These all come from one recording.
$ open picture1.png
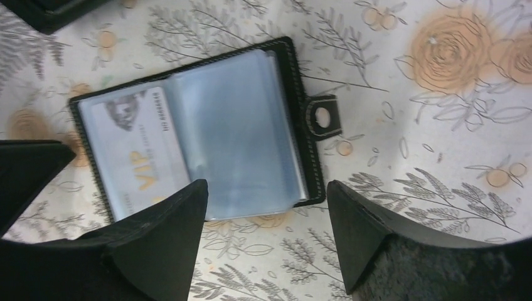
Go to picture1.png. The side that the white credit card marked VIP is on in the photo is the left.
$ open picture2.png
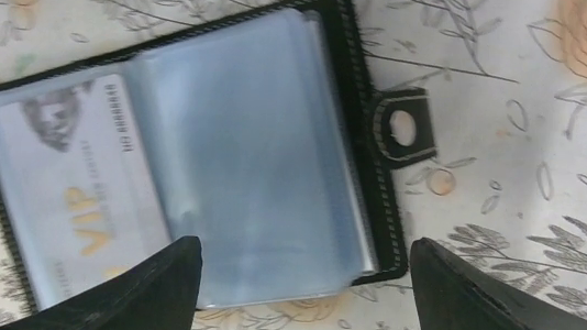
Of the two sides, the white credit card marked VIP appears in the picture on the left.
